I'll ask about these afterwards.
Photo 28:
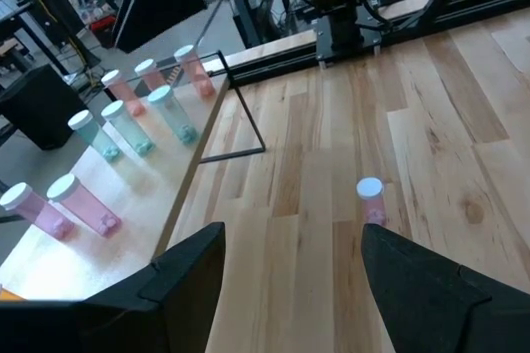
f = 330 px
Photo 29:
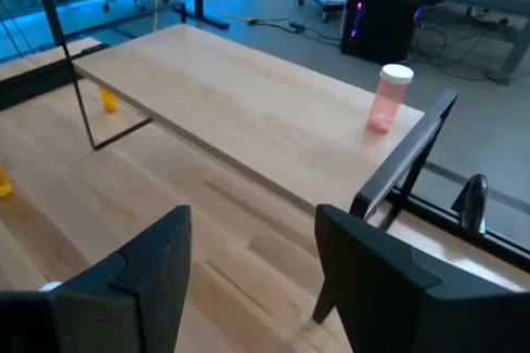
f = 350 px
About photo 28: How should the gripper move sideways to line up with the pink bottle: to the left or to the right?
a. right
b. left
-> b
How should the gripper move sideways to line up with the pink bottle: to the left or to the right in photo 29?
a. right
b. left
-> a
